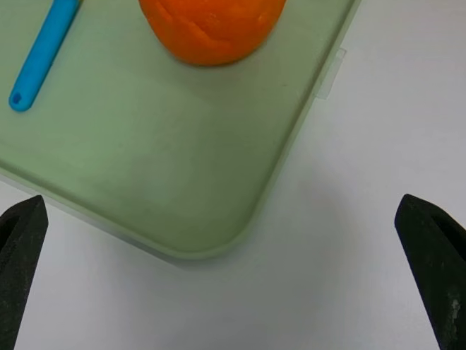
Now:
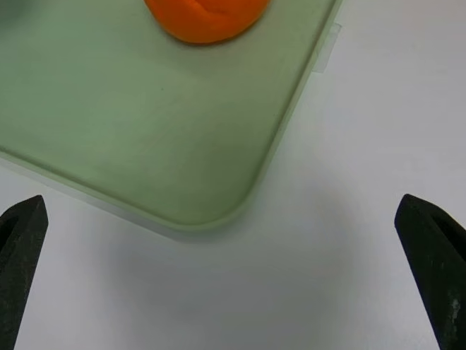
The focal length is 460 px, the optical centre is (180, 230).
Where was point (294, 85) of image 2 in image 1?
[297, 112]
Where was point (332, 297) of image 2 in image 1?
[328, 329]
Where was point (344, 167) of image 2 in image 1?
[344, 198]
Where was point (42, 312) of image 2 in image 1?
[37, 332]
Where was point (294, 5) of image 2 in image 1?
[300, 28]
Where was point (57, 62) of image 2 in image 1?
[58, 76]
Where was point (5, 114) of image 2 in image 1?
[4, 128]
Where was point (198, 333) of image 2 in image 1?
out of view
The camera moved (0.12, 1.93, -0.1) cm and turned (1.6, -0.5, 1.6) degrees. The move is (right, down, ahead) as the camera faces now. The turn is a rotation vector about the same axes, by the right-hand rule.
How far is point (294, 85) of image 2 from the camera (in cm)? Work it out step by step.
Match in image 1: (297, 112)
Lens distortion: small
With the camera's turn undone = (297, 112) rotated by (-1.6, 0.5, -1.6) degrees = (297, 122)
Disparity in y = 122 - 85 = 37 px
Pixels from centre = 122 - 230 = -108 px
Depth = (focal length · move down - pixels from centre · move ahead) / disparity = (460 · 1.93 - (-108) · (-0.1)) / 37 = (887.8 - 10.8) / 37 = 877 / 37 = 23.7 cm
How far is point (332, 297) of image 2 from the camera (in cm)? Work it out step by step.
Match in image 1: (328, 329)
Lens distortion: small
With the camera's turn undone = (328, 329) rotated by (-1.6, 0.5, -1.6) degrees = (336, 339)
Disparity in y = 339 - 297 = 42 px
Pixels from centre = 339 - 230 = 109 px
Depth = (focal length · move down - pixels from centre · move ahead) / disparity = (460 · 1.93 - 109 · (-0.1)) / 42 = (887.8 - (-10.9)) / 42 = 898.7 / 42 = 21.4 cm
